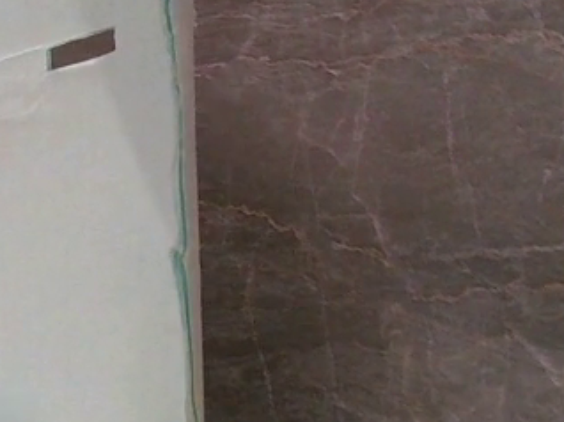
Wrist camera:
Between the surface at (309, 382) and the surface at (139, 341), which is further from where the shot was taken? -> Of the surface at (139, 341) and the surface at (309, 382), the camera is farther from the surface at (309, 382).
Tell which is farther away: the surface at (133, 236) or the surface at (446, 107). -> Looking at the surface at (133, 236) and the surface at (446, 107), the one further back is the surface at (446, 107).
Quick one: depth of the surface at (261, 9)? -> Relative to the camera, the surface at (261, 9) sits at a depth of 22.1 centimeters.
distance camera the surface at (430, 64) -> The depth of the surface at (430, 64) is 20.2 centimeters.
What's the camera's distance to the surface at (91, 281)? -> In camera coordinates, the surface at (91, 281) has a depth of 12.5 centimeters.
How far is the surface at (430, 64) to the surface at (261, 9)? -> The estimated distance from the surface at (261, 9) to the surface at (430, 64) is 5.6 centimeters.
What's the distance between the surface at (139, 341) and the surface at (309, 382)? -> Going straight from the surface at (139, 341) to the surface at (309, 382) covers 6.7 centimeters.
